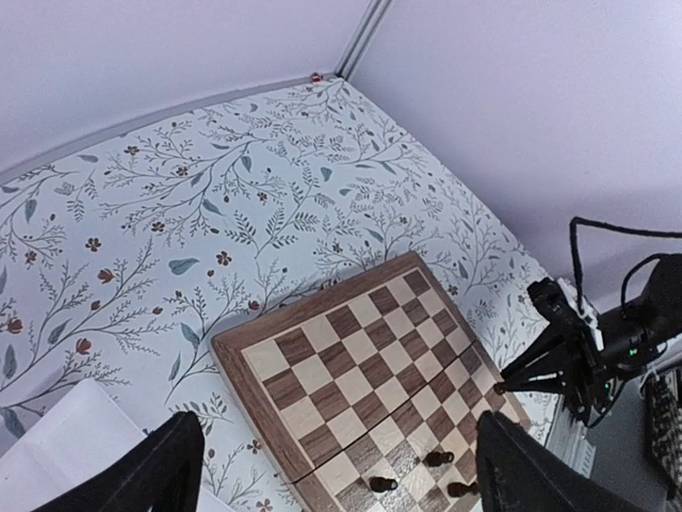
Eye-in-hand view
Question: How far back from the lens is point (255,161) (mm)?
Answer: Looks like 474 millimetres.

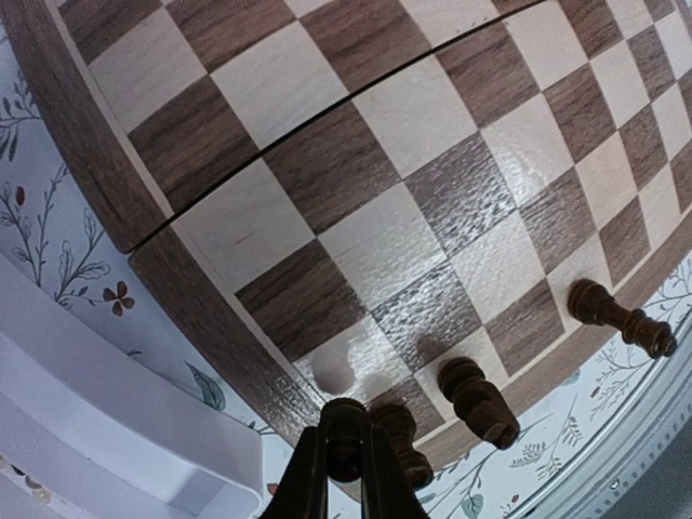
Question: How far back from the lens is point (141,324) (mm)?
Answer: Looks like 132 millimetres.

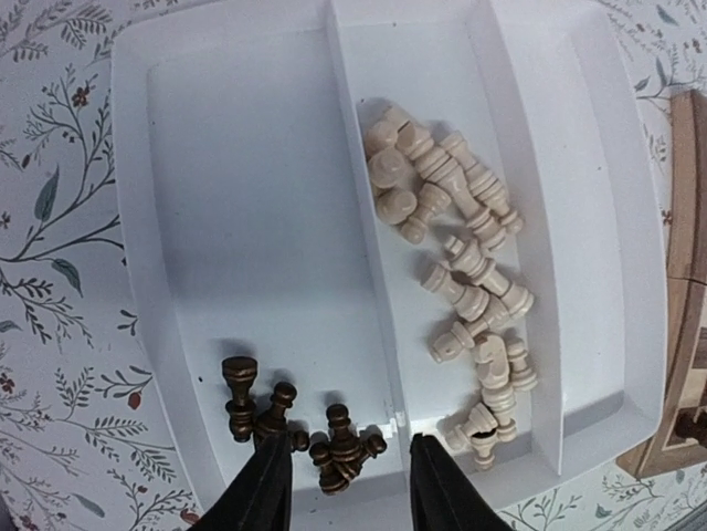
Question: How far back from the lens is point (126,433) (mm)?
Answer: Looks like 171 millimetres.

